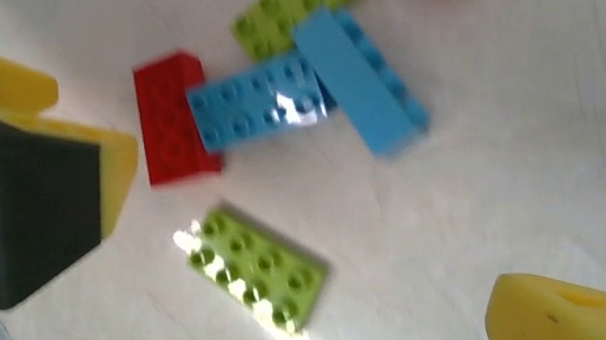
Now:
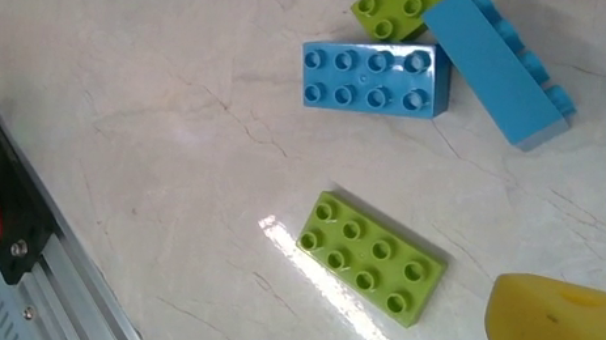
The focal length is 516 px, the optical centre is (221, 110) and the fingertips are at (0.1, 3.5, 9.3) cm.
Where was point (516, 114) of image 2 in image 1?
[378, 125]
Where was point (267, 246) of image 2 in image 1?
[160, 266]
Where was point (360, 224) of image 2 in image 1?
[245, 238]
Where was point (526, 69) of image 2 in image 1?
[385, 84]
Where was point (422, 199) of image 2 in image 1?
[303, 209]
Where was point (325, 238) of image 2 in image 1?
[213, 254]
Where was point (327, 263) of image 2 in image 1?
[216, 279]
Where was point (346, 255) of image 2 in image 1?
[233, 270]
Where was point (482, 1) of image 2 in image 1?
[343, 20]
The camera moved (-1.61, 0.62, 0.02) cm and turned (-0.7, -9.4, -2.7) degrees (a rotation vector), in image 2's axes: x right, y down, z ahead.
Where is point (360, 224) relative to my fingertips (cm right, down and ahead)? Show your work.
Same point in image 1: (245, 238)
Lens distortion: small
Corrected for the turn = (245, 238) rotated by (0.7, 9.4, 2.7) degrees = (325, 237)
Disparity in x = 325 - 360 = -35 px
Pixels from centre = 325 - 221 = 104 px
Depth = (focal length · move right - pixels from centre · move ahead) / disparity = (516 · (-1.61) - 104 · 0.02) / (-35) = (-830.76 - 2.08) / (-35) = -832.84 / (-35) = 23.8 cm
Right of the camera = (x - centre x) · depth / focal length = (360 - 221) · 23.8 / 516 = 6.4 cm
Down from the camera = (y - centre y) · depth / focal length = (224 - 110) · 23.8 / 516 = 5.3 cm
Offset = (right, down, depth) - fingertips = (6.4, 5.3, 23.8) - (0.1, 3.5, 9.3) = (6.3, 1.8, 14.5) cm
Between the fingers? no
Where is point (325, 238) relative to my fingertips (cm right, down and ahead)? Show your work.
Same point in image 1: (213, 254)
Lens distortion: small
Corrected for the turn = (213, 254) rotated by (0.7, 9.4, 2.7) degrees = (291, 250)
Disparity in x = 291 - 325 = -34 px
Pixels from centre = 291 - 221 = 70 px
Depth = (focal length · move right - pixels from centre · move ahead) / disparity = (516 · (-1.61) - 70 · 0.02) / (-34) = (-830.76 - 1.4) / (-34) = -832.16 / (-34) = 24.5 cm
Right of the camera = (x - centre x) · depth / focal length = (325 - 221) · 24.5 / 516 = 4.9 cm
Down from the camera = (y - centre y) · depth / focal length = (238 - 110) · 24.5 / 516 = 6.1 cm
Offset = (right, down, depth) - fingertips = (4.9, 6.1, 24.5) - (0.1, 3.5, 9.3) = (4.8, 2.6, 15.2) cm
Between the fingers? no
